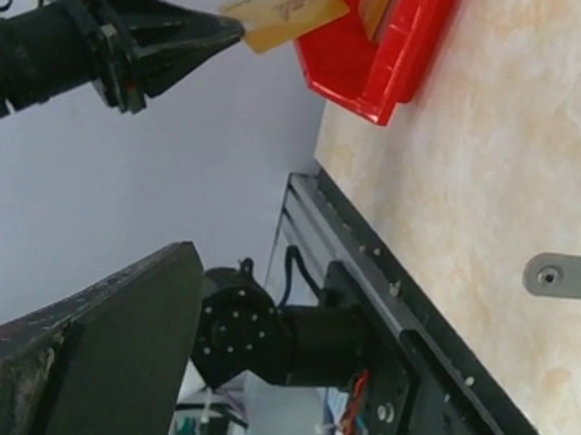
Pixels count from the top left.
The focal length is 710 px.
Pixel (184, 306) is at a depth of 143 mm.
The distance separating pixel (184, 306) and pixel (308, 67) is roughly 428 mm.
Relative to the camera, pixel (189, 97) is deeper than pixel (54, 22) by 316 mm.
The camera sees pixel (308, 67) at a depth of 549 mm.
